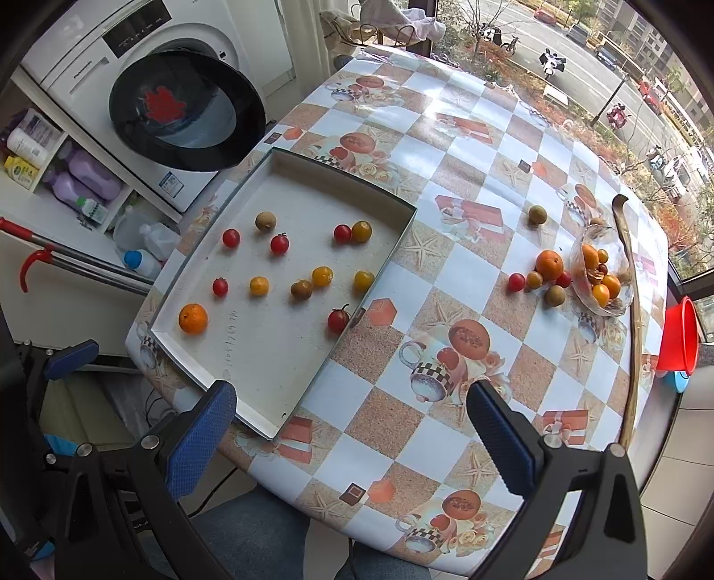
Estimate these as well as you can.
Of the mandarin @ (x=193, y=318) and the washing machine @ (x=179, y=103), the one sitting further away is the washing machine.
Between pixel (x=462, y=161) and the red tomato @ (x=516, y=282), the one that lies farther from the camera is pixel (x=462, y=161).
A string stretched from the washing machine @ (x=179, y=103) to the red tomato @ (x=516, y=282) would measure 0.77 meters.
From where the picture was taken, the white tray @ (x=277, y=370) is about 0.29 meters away.
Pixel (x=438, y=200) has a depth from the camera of 0.32 meters.
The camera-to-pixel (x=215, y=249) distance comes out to 0.32 meters.
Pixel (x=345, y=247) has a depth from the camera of 0.31 meters.
